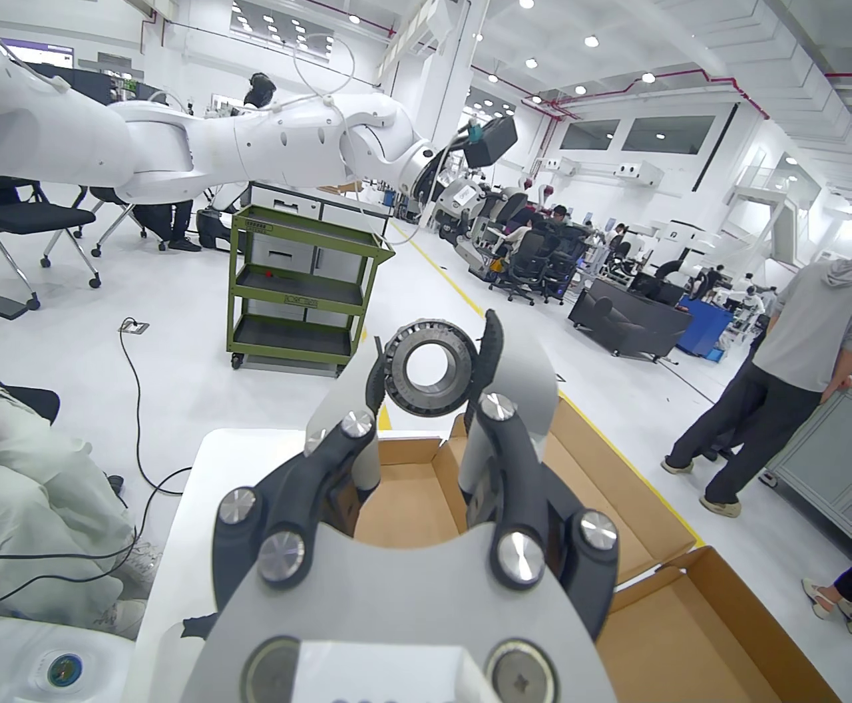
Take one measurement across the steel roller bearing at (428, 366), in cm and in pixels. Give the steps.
True size ≈ 3.9 cm
Edges: (418, 415), (438, 320)
Apparent size = √((438 − 418)² + (415 − 320)²) = 97 px
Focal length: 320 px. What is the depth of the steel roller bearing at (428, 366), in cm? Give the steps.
Distance from the camera = focal length × true size ÷ apparent size = 320 × 3.9 ÷ 97 = 12.9 cm
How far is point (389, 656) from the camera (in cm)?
4.4
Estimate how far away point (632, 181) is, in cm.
522.2
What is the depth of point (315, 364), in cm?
184.1
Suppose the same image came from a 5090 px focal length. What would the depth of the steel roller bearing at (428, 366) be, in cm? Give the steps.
Distance from the camera = focal length × true size ÷ apparent size = 5090 × 3.9 ÷ 97 = 204.6 cm
